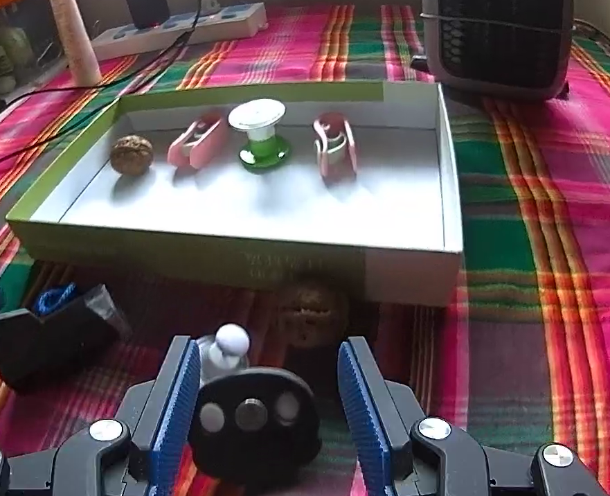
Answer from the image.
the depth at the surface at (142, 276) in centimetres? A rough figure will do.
~21 centimeters.
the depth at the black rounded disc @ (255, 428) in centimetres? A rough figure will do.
~13 centimeters.
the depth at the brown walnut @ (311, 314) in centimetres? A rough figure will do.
~16 centimeters.
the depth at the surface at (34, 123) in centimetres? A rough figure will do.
~39 centimeters.
